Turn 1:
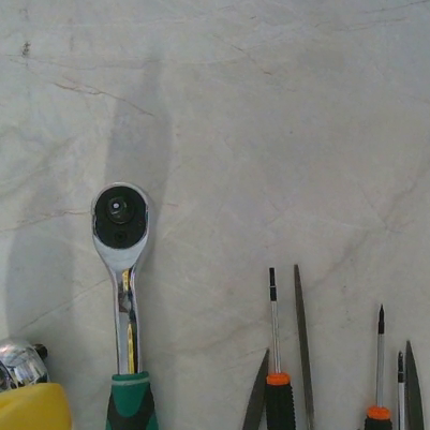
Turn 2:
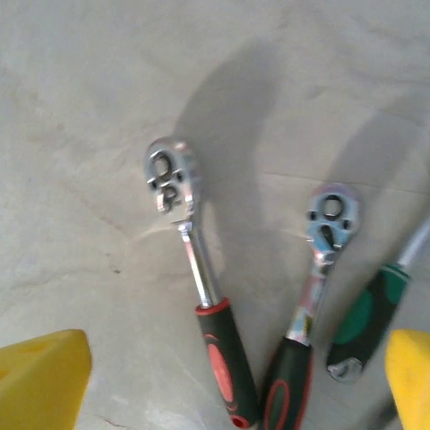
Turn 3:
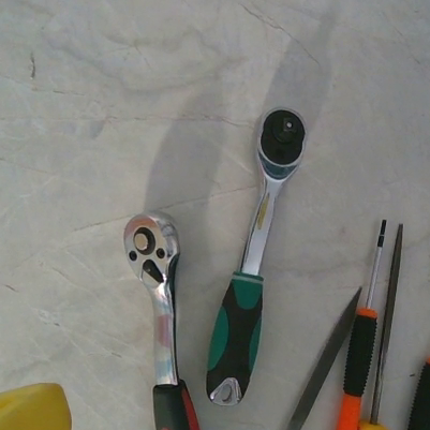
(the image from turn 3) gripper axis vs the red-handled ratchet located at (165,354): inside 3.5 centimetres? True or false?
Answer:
false
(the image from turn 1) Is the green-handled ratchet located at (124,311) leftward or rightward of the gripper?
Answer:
left
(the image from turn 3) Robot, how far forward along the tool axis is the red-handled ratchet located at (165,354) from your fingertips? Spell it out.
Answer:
nine centimetres
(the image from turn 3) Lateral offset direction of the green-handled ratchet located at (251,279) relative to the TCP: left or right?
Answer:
left
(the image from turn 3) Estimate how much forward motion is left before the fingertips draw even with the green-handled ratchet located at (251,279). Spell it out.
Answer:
twelve centimetres
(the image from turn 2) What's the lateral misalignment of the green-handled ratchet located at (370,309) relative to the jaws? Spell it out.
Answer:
right: seven centimetres
